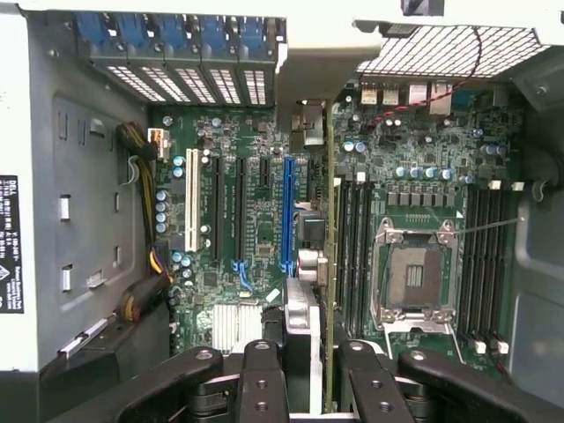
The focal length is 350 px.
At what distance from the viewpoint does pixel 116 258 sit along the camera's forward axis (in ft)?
0.814

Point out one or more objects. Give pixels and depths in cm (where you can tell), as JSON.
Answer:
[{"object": "green motherboard", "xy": [264, 219], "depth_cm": 30.3}, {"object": "thin green circuit-board gpu card", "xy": [330, 264]}]

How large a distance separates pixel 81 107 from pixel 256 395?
0.187 m

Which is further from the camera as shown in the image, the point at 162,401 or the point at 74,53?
the point at 74,53

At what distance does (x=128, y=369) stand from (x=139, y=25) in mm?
194

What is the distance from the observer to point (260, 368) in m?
0.093

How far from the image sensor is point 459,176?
305mm

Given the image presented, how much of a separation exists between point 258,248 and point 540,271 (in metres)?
0.237

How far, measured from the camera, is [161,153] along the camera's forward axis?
0.900ft

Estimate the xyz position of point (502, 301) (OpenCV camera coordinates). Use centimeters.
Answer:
(20.3, 7.9, 31.4)

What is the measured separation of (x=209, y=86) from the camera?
0.786 ft

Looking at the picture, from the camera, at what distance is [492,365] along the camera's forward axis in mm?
316

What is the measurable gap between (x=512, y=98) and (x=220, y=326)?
0.315 m

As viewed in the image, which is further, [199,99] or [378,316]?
[378,316]

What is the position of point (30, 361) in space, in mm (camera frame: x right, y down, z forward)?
(-118, 69, 162)

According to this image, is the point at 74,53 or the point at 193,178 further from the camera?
the point at 193,178

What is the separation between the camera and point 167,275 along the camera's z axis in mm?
256

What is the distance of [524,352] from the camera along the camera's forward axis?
299mm
